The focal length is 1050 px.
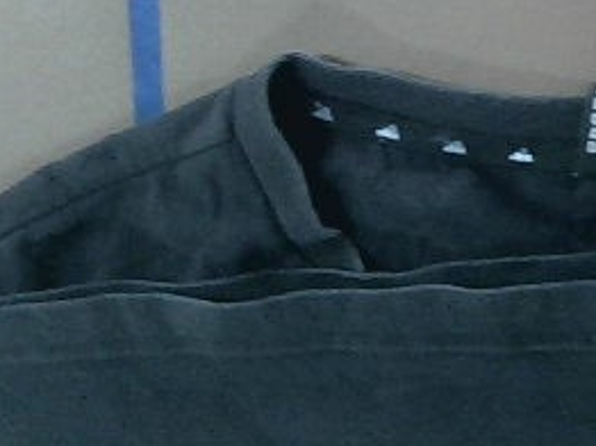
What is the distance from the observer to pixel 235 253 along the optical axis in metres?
0.34

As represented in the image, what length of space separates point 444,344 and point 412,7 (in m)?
0.10

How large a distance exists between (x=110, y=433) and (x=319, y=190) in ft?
0.38

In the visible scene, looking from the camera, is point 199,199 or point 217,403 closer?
point 199,199

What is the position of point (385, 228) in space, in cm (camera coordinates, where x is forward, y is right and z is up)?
(32.6, 2.7, -0.2)

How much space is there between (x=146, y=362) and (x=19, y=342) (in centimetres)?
4.4

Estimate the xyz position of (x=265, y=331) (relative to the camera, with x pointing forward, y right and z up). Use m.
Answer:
(0.345, -0.010, -0.034)

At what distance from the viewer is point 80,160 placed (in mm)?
341

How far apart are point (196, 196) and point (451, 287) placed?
0.276 feet

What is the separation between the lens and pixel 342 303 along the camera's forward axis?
336 millimetres

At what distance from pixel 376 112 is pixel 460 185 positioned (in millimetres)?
34

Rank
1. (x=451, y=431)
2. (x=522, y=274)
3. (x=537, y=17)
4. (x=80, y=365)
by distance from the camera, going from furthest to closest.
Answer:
(x=80, y=365) > (x=451, y=431) > (x=522, y=274) > (x=537, y=17)

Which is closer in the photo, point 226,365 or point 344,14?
point 344,14

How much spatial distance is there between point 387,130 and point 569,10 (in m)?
0.07

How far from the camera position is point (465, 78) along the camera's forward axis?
1.011 feet

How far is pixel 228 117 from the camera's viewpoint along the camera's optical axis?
0.32 m

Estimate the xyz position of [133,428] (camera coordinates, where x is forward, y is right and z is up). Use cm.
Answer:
(37.1, -5.4, -6.8)

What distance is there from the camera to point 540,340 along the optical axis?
1.055 ft

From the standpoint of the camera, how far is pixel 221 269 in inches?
13.47

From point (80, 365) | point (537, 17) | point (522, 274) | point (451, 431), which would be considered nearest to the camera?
point (537, 17)

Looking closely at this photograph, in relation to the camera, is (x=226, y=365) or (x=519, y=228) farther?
(x=226, y=365)

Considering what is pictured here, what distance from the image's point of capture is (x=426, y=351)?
33.3 cm

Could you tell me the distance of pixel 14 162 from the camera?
351mm
